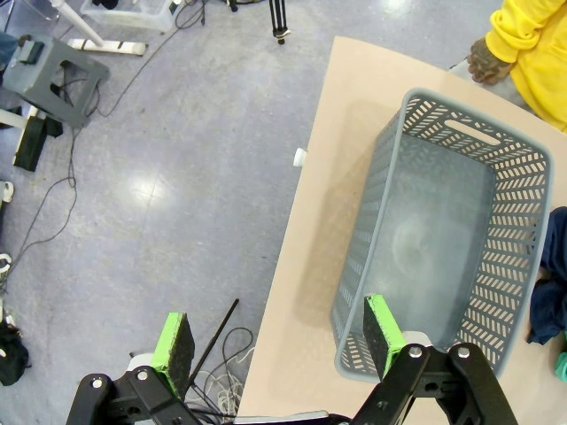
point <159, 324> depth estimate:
1.30 metres
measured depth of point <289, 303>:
0.42 metres
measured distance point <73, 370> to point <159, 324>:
0.66 metres
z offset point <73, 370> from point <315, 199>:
0.89 metres
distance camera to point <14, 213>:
1.32 metres
